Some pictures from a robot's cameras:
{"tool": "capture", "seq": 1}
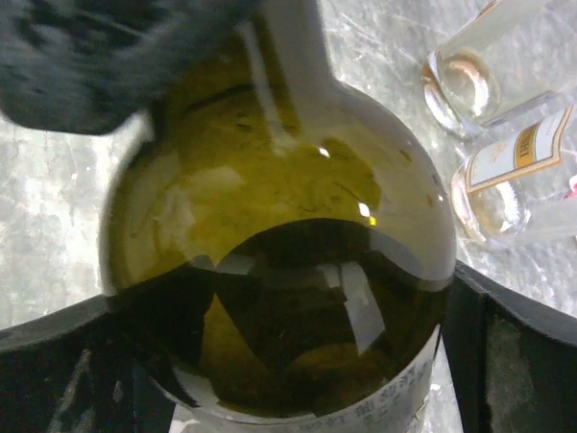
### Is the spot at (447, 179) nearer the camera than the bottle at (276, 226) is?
no

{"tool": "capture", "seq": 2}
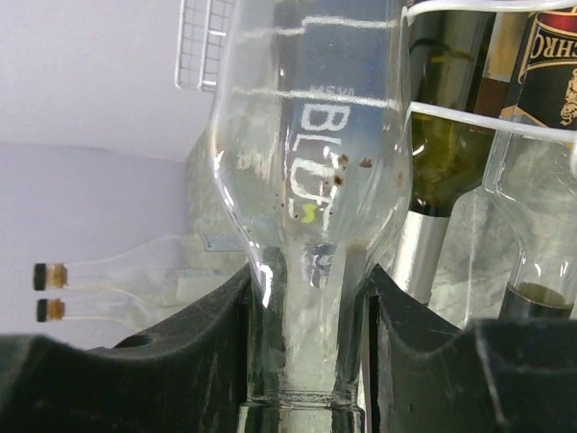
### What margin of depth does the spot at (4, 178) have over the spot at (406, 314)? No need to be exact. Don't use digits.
seventy-four centimetres

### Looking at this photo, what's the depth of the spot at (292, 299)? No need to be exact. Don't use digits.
eleven centimetres

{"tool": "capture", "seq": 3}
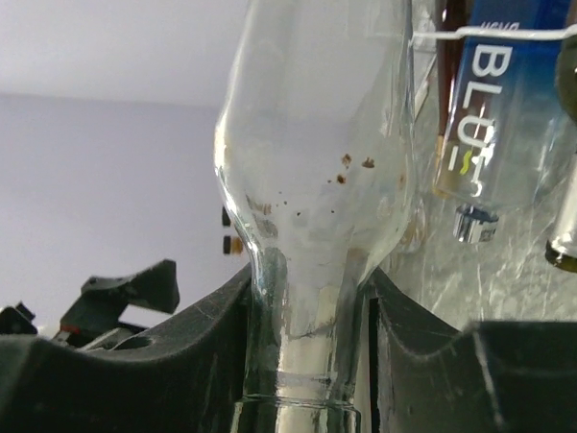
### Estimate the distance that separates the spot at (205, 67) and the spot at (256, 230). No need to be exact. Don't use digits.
seventy-six centimetres

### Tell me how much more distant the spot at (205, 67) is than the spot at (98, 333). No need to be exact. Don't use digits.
thirty-six centimetres

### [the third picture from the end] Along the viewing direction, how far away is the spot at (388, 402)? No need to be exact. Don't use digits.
ten centimetres

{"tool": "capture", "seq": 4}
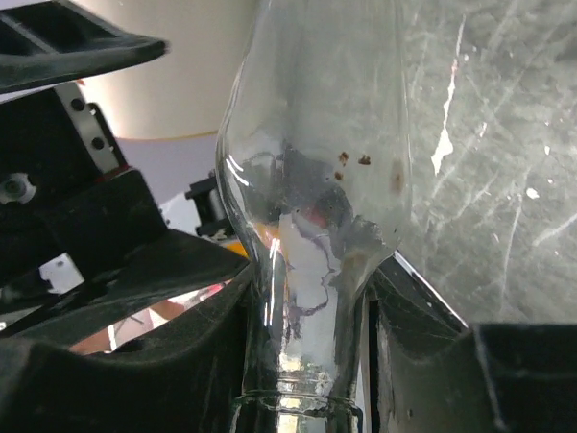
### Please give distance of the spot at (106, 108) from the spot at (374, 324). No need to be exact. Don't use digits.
forty-six centimetres

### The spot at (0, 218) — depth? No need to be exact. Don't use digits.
twenty centimetres

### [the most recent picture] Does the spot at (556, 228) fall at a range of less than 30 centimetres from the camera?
yes

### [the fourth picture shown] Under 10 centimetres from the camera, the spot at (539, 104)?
no

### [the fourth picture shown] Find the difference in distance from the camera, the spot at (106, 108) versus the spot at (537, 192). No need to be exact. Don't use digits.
twenty-four centimetres

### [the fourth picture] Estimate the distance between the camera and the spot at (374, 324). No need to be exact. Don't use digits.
nine centimetres

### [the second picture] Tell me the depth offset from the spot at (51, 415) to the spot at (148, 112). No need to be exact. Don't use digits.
seventy-four centimetres

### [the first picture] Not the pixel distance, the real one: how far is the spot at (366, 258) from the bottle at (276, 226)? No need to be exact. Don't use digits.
two centimetres

